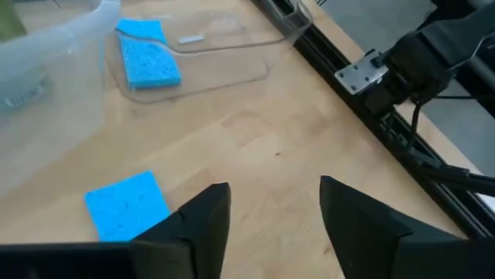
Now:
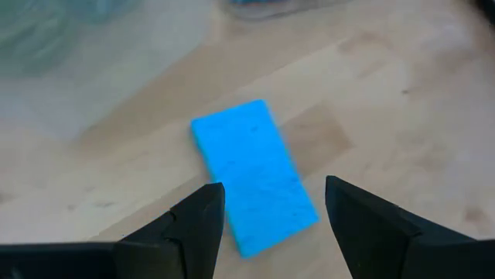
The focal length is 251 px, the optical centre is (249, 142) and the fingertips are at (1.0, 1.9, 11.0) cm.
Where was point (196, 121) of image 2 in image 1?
[90, 193]
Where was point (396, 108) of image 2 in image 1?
[269, 168]
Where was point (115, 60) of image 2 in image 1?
[18, 147]
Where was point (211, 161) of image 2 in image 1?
[98, 226]
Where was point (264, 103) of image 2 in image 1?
[151, 174]
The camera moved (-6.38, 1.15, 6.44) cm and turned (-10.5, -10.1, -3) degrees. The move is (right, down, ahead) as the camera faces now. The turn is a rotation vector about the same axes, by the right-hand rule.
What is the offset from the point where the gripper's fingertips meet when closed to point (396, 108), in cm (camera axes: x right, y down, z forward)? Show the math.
In image 1: (269, 168)
Lens distortion: small
Corrected for the turn = (269, 168) rotated by (10.5, 10.1, 3) degrees = (314, 124)
Disparity in x = 314 - 396 = -82 px
Pixels from centre = 314 - 249 = 65 px
Depth = (focal length * move right - pixels from centre * move ahead) / disparity = (251 * (-6.38) - 65 * 6.44) / (-82) = (-1601.38 - 418.6) / (-82) = -2019.98 / (-82) = 24.6 cm
Right of the camera = (x - centre x) * depth / focal length = (396 - 249) * 24.6 / 251 = 14.4 cm
Down from the camera = (y - centre y) * depth / focal length = (108 - 142) * 24.6 / 251 = -3.3 cm
Offset = (right, down, depth) - fingertips = (14.4, -3.3, 24.6) - (1.0, 1.9, 11.0) = (13.4, -5.2, 13.6) cm
Is that point where the fingertips would close? no
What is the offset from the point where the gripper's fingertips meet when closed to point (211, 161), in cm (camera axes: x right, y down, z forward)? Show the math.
In image 1: (98, 226)
Lens distortion: small
Corrected for the turn = (98, 226) rotated by (10.5, 10.1, 3) degrees = (155, 167)
Disparity in x = 155 - 211 = -56 px
Pixels from centre = 155 - 249 = -94 px
Depth = (focal length * move right - pixels from centre * move ahead) / disparity = (251 * (-6.38) - (-94) * 6.44) / (-56) = (-1601.38 - (-605.36)) / (-56) = -996.02 / (-56) = 17.8 cm
Right of the camera = (x - centre x) * depth / focal length = (211 - 249) * 17.8 / 251 = -2.7 cm
Down from the camera = (y - centre y) * depth / focal length = (161 - 142) * 17.8 / 251 = 1.3 cm
Offset = (right, down, depth) - fingertips = (-2.7, 1.3, 17.8) - (1.0, 1.9, 11.0) = (-3.7, -0.6, 6.8) cm
Is that point where the fingertips would close? no
